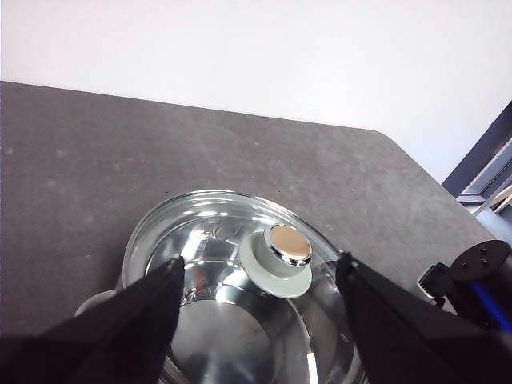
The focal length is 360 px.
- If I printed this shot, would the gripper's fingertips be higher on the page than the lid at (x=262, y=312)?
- Yes.
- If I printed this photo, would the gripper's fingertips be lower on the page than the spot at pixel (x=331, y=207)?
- Yes.
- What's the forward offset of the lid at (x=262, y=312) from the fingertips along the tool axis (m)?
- 0.256 metres along the approach axis.
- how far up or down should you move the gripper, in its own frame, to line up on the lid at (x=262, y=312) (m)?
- Shift 0.225 metres down.
